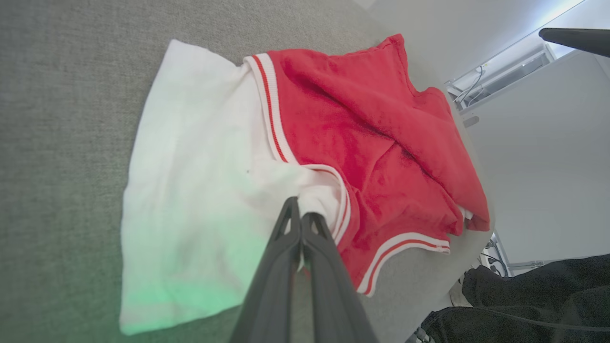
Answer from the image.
Which of these two is further from the camera: the point at (310, 146), the point at (246, 130)? -> point at (310, 146)
Report the depth value at the garment at (372, 142). I need it in meters. -> 0.22
How far is the point at (90, 157) from me, looking through this camera in meters? -> 0.10
0.05 m — is the point at (141, 62) closer than that to the camera? -> no
Is the point at (314, 159) more distant from the camera than 0.1 m? -> yes
Pick the nearer of the point at (135, 65) and the point at (511, 302). -> point at (135, 65)
